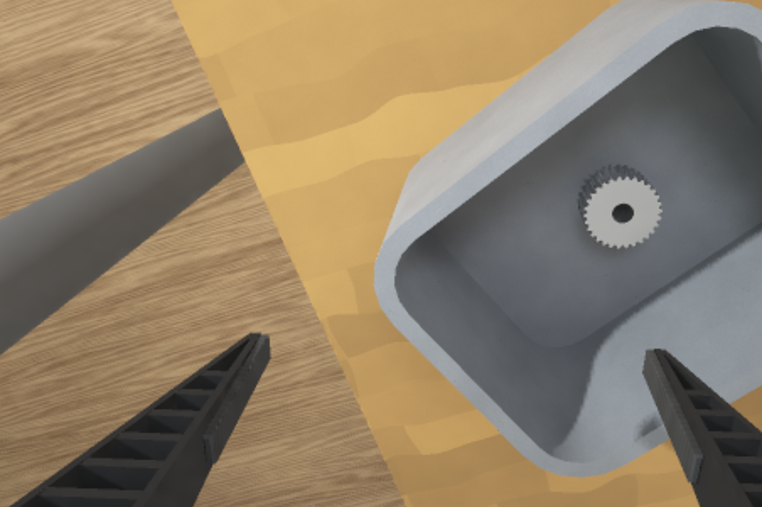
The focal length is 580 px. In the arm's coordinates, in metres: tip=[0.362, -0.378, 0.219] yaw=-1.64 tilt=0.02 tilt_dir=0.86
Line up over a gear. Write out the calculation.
Gear: pixel (624, 218)
Where the gripper would land: (469, 166)
Error right in the image ≈ 0.073 m
Error up in the image ≈ -0.018 m
Image right, in the arm's axes = (cos(yaw), sin(yaw)) = (cos(-1.64), sin(-1.64)) = (-0.069, -0.998)
Image up, in the arm's axes = (-sin(yaw), cos(yaw)) = (0.998, -0.069)
Move = error right × image right + error up × image up = 0.073 × (-0.069, -0.998) + (-0.018) × (0.998, -0.069) = (-0.023, -0.072) m
Target = tip + move = (0.362, -0.378) + (-0.023, -0.072) = (0.339, -0.450) m
Length of the move = √((-0.023)² + (-0.072)²) = 0.076 m
Lined up to begin with (within 0.02 m)? 0.076 ≥ 0.02, so no
